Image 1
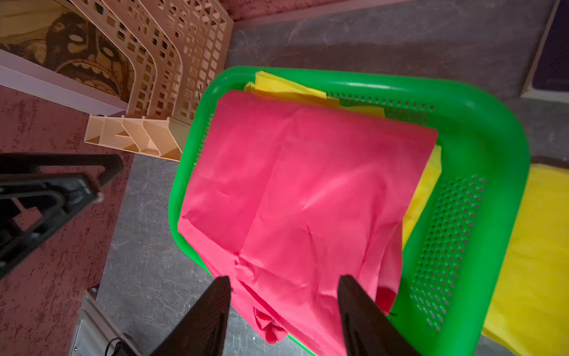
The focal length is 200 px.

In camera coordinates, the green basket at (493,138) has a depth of 16cm.
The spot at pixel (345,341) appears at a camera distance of 8cm.
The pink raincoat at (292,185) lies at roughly 22cm from the camera.
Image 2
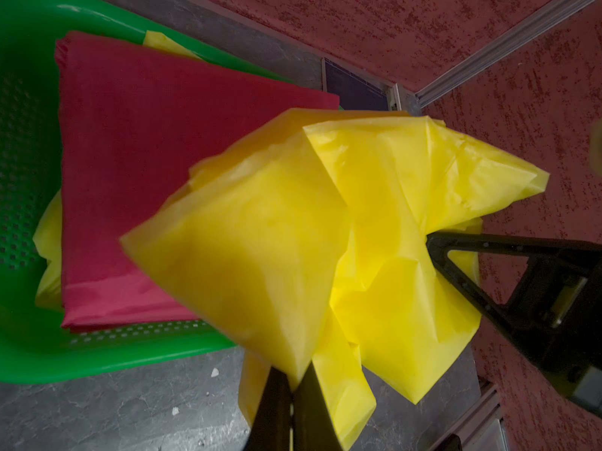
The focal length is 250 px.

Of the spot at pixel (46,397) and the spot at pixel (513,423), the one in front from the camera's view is the spot at pixel (46,397).
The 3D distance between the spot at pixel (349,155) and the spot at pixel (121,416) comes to 30cm.
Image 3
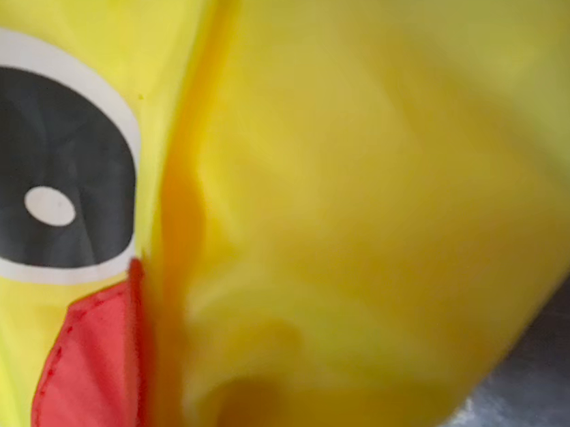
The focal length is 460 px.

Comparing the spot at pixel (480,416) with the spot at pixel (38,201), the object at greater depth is the spot at pixel (480,416).
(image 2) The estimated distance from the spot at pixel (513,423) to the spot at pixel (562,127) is 63cm.
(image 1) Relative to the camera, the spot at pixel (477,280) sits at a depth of 16cm.
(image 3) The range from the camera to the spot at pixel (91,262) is 11cm.
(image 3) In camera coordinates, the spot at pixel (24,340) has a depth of 11cm.
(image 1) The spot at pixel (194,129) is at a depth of 33cm.
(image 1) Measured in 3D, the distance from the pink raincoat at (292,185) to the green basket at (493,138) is 17cm.
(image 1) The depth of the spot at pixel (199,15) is 39cm.
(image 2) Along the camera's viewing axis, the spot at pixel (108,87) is 18cm out.
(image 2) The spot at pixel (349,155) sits 10cm from the camera.
